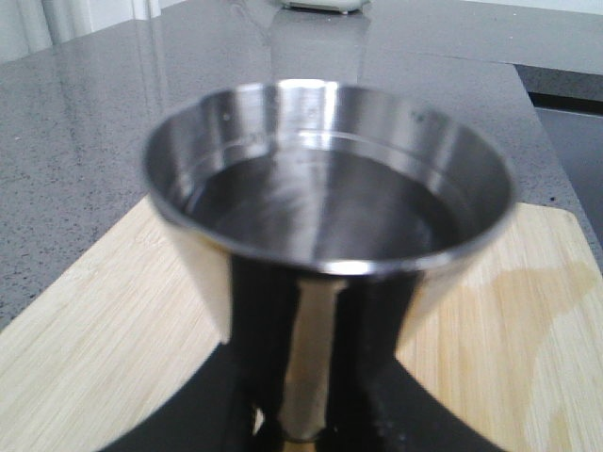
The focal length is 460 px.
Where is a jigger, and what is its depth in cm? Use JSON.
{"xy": [325, 207], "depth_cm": 11.3}
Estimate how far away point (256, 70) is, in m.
0.593
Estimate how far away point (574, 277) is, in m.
0.260
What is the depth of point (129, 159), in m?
0.377
